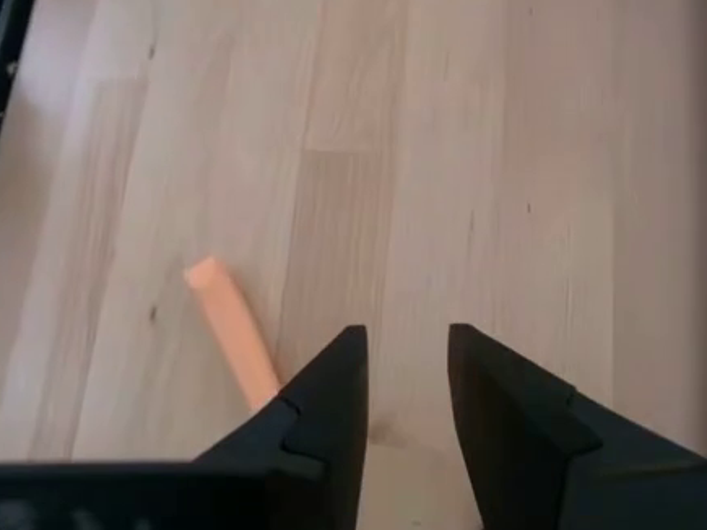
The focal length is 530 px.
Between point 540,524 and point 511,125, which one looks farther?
point 511,125

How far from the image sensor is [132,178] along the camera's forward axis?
27.6 centimetres

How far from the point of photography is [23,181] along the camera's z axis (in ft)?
0.959

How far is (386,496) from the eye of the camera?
213 millimetres

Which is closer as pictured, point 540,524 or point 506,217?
point 540,524

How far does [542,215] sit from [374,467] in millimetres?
127

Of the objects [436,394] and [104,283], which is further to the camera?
[104,283]

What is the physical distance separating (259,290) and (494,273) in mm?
107

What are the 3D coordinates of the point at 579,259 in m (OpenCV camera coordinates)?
(0.094, -0.002, 0.215)

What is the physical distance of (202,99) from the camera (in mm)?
276

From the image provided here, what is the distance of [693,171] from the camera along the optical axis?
21.1cm

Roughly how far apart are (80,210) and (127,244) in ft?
0.121

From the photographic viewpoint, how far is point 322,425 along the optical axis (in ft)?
0.211

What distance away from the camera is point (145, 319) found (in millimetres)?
257

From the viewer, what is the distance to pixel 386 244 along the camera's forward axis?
0.236 m

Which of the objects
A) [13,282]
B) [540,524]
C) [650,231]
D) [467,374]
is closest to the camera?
[540,524]

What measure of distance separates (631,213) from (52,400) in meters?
0.279

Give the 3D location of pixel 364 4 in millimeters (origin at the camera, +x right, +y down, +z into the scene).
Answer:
(6, -133, 265)

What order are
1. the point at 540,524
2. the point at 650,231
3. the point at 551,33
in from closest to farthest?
1. the point at 540,524
2. the point at 650,231
3. the point at 551,33

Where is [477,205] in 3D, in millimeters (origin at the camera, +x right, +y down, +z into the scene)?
(54, -26, 230)

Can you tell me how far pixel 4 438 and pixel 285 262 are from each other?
0.164 metres

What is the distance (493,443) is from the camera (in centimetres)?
8.2
